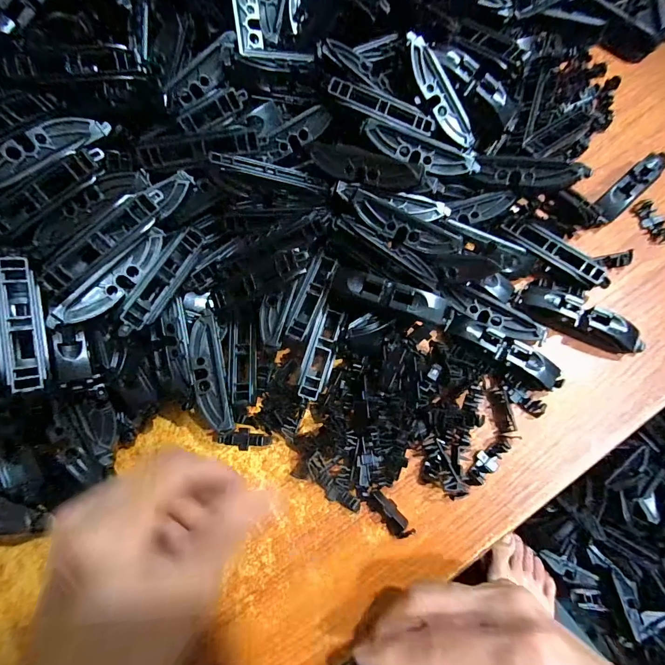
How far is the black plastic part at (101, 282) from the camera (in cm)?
21.4
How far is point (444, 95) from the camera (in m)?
0.237
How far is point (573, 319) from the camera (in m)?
0.230
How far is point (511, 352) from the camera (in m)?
0.228
